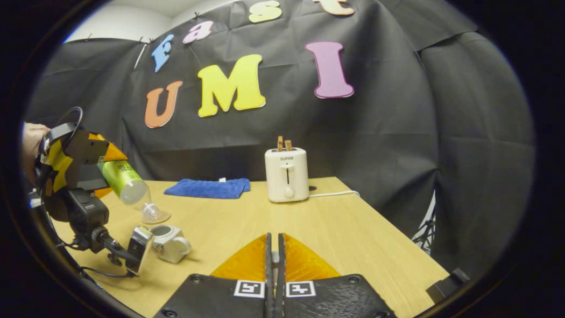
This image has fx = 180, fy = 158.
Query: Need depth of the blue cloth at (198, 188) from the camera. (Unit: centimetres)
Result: Around 67.0 cm
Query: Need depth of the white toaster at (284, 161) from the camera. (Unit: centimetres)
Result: Around 50.5 cm
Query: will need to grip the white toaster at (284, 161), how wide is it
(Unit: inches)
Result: Around 4.8 in
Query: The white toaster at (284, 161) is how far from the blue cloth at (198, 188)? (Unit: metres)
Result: Around 0.393 m
